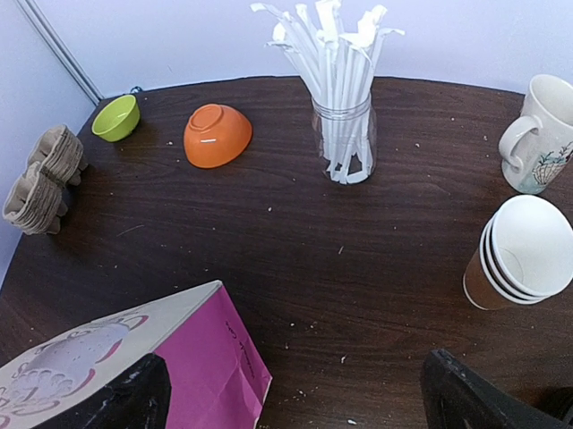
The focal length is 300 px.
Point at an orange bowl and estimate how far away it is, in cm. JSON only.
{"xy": [218, 136], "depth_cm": 43.0}
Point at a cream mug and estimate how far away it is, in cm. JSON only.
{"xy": [535, 145], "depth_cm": 25.6}
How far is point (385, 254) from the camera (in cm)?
33.4
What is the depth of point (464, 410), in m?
0.062
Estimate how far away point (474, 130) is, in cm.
39.2
